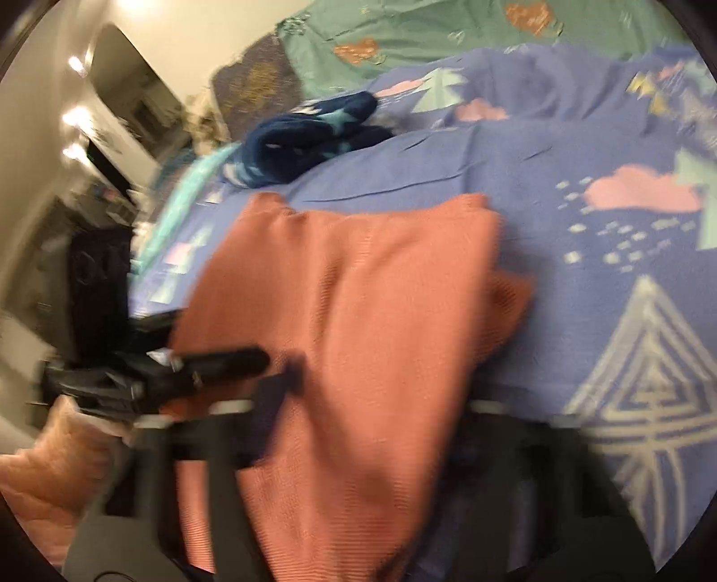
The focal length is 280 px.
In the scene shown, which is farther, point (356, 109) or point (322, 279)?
point (356, 109)

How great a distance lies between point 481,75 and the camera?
33.3cm

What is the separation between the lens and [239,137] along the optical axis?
3.658ft

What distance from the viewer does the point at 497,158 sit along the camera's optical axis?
160mm

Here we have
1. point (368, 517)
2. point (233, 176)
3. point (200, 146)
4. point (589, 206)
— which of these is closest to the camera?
point (368, 517)

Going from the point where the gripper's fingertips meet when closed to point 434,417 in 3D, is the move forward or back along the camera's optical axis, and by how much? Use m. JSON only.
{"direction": "back", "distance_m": 0.047}

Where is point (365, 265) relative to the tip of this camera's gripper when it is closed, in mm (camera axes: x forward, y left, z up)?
(5, -2, 45)

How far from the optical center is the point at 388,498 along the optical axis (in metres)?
0.076

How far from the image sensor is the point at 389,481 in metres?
0.079

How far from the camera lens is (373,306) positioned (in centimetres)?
12.0

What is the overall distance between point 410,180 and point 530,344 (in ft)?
0.479

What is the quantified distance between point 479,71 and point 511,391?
50.1cm

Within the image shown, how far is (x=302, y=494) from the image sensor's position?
8.8 centimetres

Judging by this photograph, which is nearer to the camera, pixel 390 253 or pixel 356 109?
pixel 390 253

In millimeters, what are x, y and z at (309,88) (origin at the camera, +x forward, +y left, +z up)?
(837, 188, 736)

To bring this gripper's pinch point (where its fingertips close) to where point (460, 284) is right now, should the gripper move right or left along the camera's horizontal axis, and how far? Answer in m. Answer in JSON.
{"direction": "right", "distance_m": 0.038}

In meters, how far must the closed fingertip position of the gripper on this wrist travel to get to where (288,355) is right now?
0.037

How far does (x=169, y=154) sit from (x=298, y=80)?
276.1cm

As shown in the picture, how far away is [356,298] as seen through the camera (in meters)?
0.126

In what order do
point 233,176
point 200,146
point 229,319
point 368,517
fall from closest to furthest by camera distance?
point 368,517, point 229,319, point 233,176, point 200,146

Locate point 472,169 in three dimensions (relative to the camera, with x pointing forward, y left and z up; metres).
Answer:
(0.165, -0.078, 0.078)

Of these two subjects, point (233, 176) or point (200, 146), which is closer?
point (233, 176)

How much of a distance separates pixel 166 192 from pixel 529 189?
1.128 meters

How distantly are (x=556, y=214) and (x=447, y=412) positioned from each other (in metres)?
0.113

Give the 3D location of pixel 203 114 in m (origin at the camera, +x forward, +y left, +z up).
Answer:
(1.050, 0.800, 0.872)

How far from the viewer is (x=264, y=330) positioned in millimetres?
149

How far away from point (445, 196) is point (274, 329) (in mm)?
130
